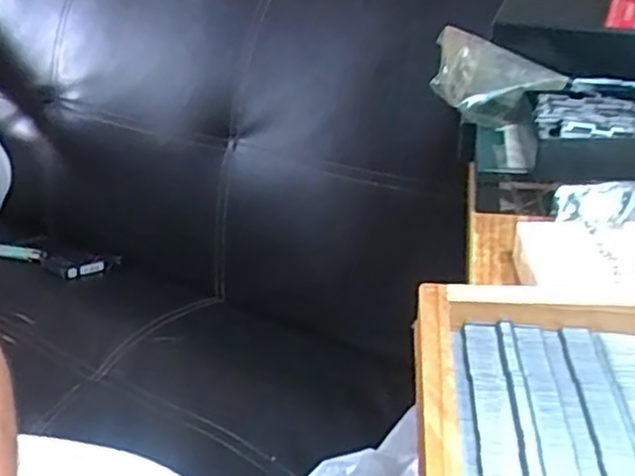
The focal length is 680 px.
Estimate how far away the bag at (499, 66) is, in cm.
40.0
